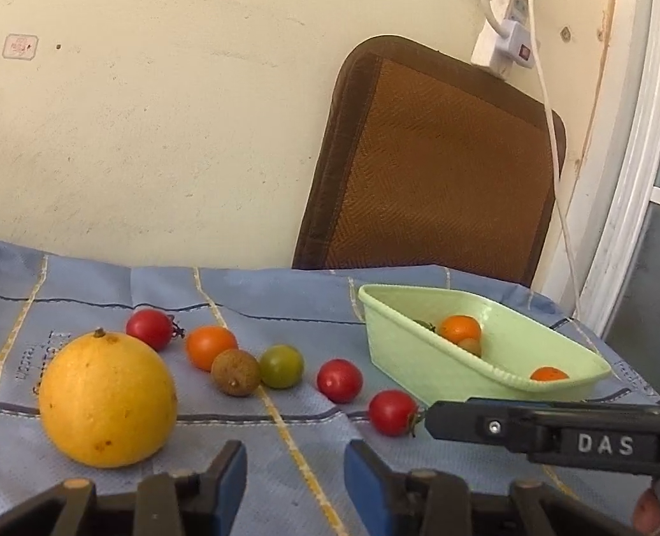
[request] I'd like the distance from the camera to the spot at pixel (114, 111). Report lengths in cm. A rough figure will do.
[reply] approximately 41cm
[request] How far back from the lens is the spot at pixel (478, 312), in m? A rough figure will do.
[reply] approximately 0.46m
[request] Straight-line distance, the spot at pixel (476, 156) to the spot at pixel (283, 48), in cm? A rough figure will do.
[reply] approximately 27cm
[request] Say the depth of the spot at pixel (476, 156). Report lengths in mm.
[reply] approximately 572mm
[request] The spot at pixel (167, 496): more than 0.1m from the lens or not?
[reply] no
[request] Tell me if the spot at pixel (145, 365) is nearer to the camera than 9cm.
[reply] no
